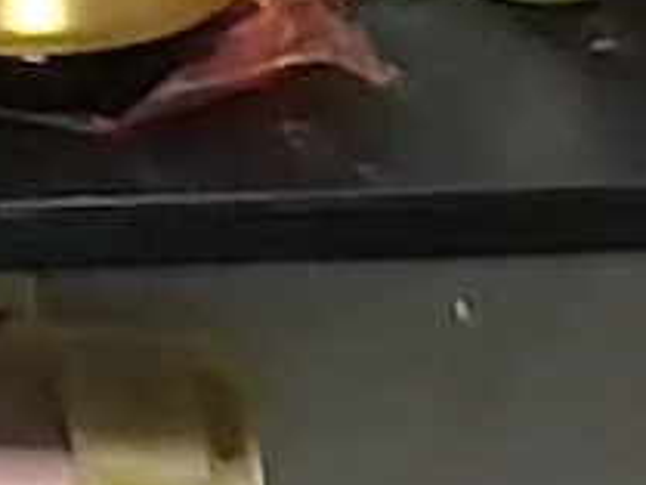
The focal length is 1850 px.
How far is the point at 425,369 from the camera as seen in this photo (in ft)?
1.786

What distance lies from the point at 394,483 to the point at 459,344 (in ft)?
0.159

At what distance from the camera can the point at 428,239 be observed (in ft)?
1.251

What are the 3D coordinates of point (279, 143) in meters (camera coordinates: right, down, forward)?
(-0.009, -0.020, 0.373)

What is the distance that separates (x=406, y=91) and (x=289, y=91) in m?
0.028

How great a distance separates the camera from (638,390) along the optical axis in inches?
21.65

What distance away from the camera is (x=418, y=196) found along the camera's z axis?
379 mm

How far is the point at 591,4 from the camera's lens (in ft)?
1.376

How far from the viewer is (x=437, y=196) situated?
1.237 ft

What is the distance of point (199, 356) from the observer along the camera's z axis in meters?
0.483

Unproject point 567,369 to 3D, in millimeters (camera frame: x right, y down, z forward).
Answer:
(69, 36, 546)

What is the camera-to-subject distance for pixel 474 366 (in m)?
0.544

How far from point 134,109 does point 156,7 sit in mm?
21

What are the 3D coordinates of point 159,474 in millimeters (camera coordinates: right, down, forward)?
(-39, 55, 440)

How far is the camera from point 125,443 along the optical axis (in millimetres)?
448
